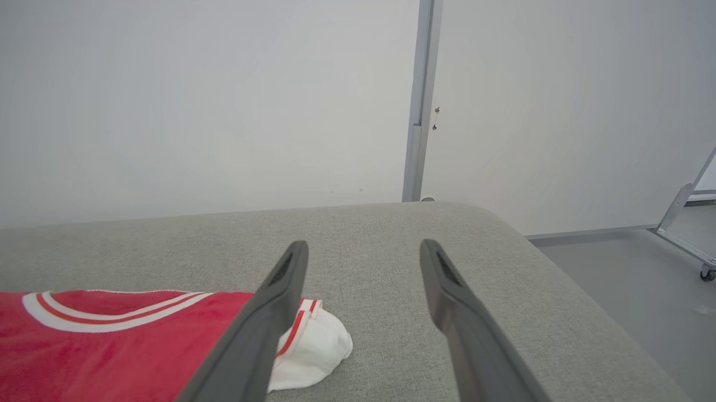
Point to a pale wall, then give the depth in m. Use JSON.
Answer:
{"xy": [224, 100], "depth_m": 0.508}

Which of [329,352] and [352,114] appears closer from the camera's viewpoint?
[329,352]

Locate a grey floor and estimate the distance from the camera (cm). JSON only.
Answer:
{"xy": [626, 268], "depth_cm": 87.4}

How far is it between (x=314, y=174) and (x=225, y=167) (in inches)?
7.10

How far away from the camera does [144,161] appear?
530 millimetres

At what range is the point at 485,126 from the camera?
0.649 m

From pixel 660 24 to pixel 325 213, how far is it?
894 millimetres

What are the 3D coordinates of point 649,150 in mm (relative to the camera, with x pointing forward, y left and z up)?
(768, -847, 146)

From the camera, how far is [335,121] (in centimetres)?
56.3

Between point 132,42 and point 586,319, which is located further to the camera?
point 132,42

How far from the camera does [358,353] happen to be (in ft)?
0.740

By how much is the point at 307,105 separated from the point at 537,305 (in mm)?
479

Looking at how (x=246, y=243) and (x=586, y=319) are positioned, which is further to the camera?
(x=246, y=243)

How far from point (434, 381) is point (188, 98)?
0.562m

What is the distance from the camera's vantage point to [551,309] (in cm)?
27.3

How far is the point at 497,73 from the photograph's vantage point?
0.596 metres

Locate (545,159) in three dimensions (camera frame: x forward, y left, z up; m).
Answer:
(0.721, -0.494, 0.108)

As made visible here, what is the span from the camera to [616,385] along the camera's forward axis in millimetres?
202

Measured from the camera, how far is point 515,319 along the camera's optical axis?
260mm
